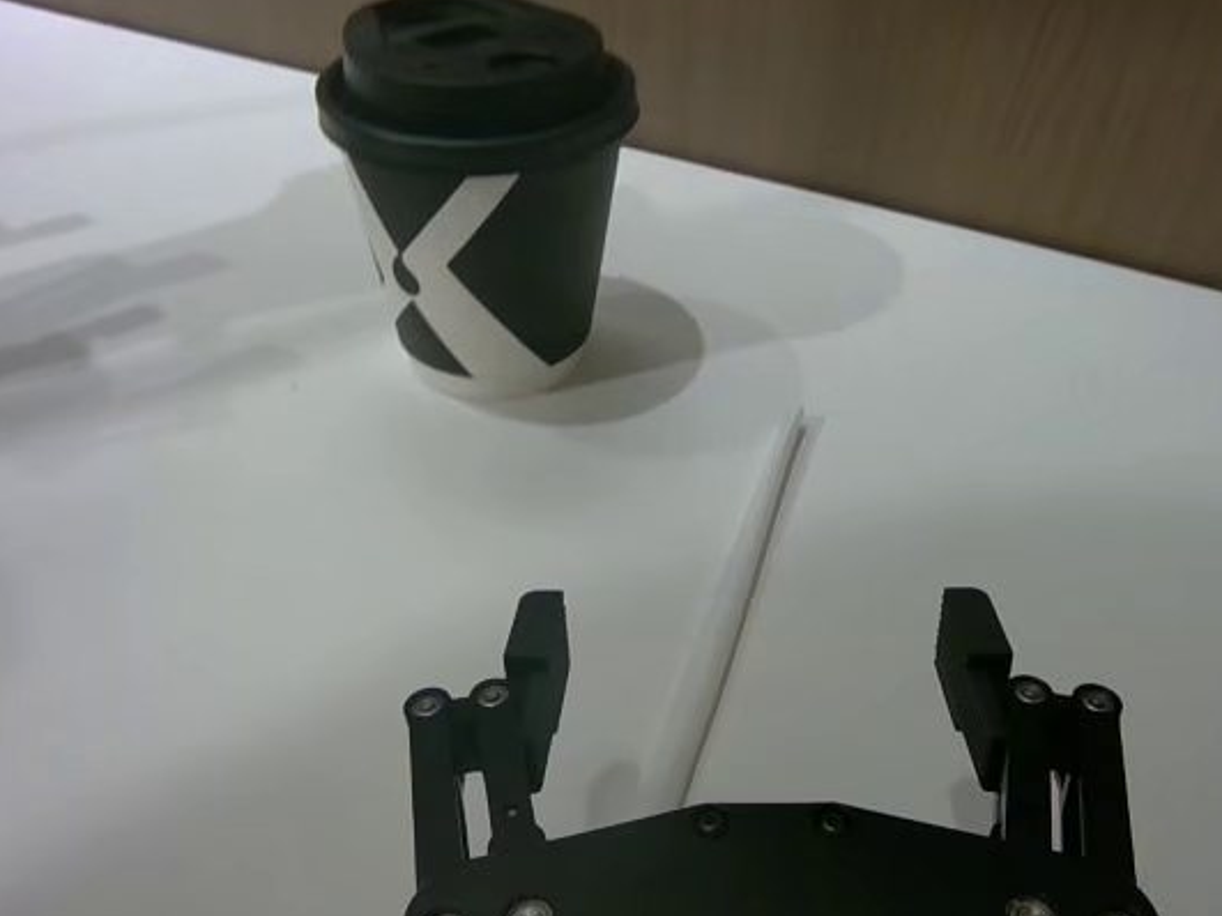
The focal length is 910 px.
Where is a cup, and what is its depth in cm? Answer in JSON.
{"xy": [475, 104], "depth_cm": 22.7}
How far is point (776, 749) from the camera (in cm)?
21.2
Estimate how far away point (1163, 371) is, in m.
0.346
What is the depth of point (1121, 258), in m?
0.408
